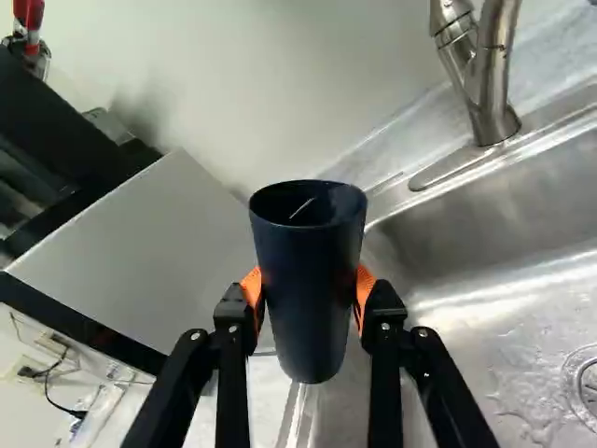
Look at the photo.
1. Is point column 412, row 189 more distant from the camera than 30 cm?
Yes.
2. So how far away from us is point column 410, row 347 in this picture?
Depth: 11.6 cm.
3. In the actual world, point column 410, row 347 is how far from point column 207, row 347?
I get 10.7 cm.
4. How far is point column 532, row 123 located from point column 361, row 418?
approx 43.2 cm
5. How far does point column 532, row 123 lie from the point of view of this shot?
Roughly 28.0 cm.
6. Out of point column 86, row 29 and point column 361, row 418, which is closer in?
Pretty sure it's point column 361, row 418.
